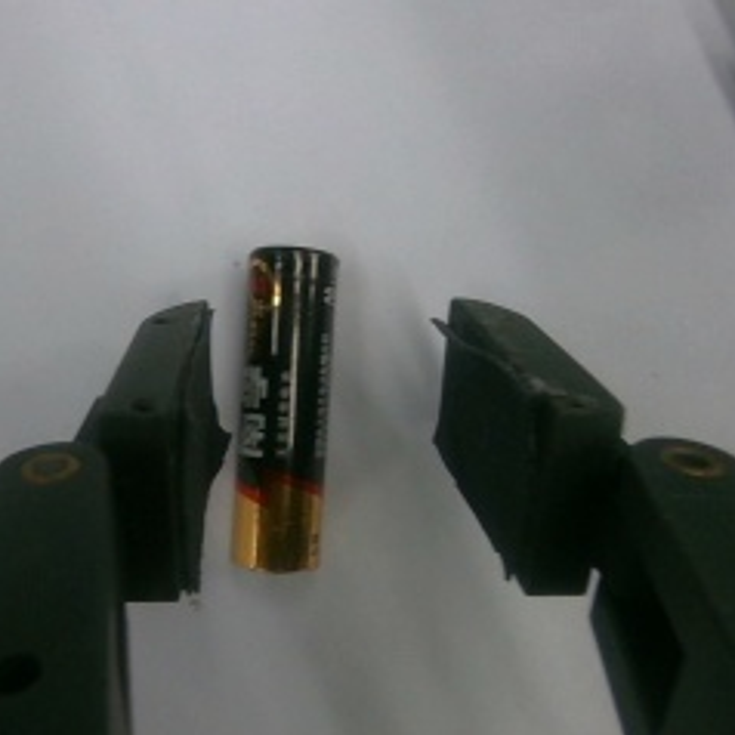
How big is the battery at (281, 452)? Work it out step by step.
Physical span ≈ 4.9 cm
Edges: (274, 569), (294, 249)
Apparent span = √((294 − 274)² + (569 − 249)²) = 321 px
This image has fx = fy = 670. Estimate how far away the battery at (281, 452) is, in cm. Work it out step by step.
Distance = focal length × physical span ÷ apparent span = 670 × 4.9 ÷ 321 = 10.2 cm
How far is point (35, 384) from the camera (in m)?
0.114
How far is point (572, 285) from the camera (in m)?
0.114
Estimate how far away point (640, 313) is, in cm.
11.4
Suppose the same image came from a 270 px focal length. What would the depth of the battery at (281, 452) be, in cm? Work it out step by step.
Distance = focal length × physical span ÷ apparent span = 270 × 4.9 ÷ 321 = 4.1 cm
